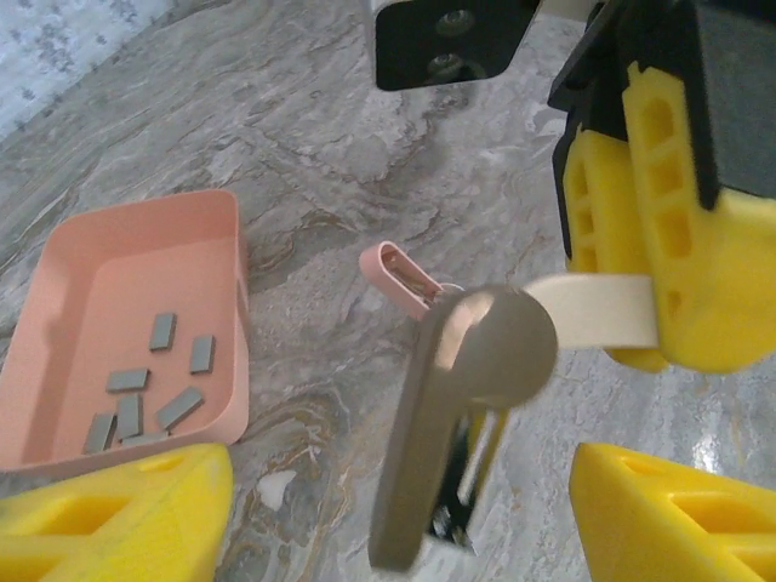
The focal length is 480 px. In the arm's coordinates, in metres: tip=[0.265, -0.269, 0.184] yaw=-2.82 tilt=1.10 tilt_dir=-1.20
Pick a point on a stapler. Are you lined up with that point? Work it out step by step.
Stapler: at (468, 353)
Where the gripper would land if lowered vertically: (400, 470)
Offset right in the picture ≈ 0.015 m
Offset up in the picture ≈ 0.018 m
Picture right, in the arm's axes = (cos(yaw), sin(yaw)) = (cos(-2.82), sin(-2.82)) = (-0.949, -0.316)
Picture up, in the arm's axes = (-sin(yaw), cos(yaw)) = (0.316, -0.949)
Move = offset right × picture right + offset up × picture up = 0.015 × (-0.949, -0.316) + 0.018 × (0.316, -0.949) = (-0.009, -0.022) m
Goal = tip + move = (0.265, -0.269) + (-0.009, -0.022) = (0.256, -0.291) m
Length of the move = √((-0.009)² + (-0.022)²) = 0.024 m
Lined up (within 0.02 m)? 0.024 ≥ 0.02, so no
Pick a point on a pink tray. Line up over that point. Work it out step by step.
Pink tray: at (241, 303)
Where the gripper would land if lowered vertically: (400, 470)
Offset right in the picture ≈ -0.113 m
Offset up in the picture ≈ 0.145 m
Picture right, in the arm's axes = (cos(yaw), sin(yaw)) = (cos(-2.82), sin(-2.82)) = (-0.949, -0.316)
Picture up, in the arm's axes = (-sin(yaw), cos(yaw)) = (0.316, -0.949)
Move = offset right × picture right + offset up × picture up = -0.113 × (-0.949, -0.316) + 0.145 × (0.316, -0.949) = (0.153, -0.102) m
Goal = tip + move = (0.265, -0.269) + (0.153, -0.102) = (0.418, -0.371) m
Length of the move = √(0.153² + (-0.102)²) = 0.184 m
Already lined up (within 0.02 m)? 0.184 ≥ 0.02, so no
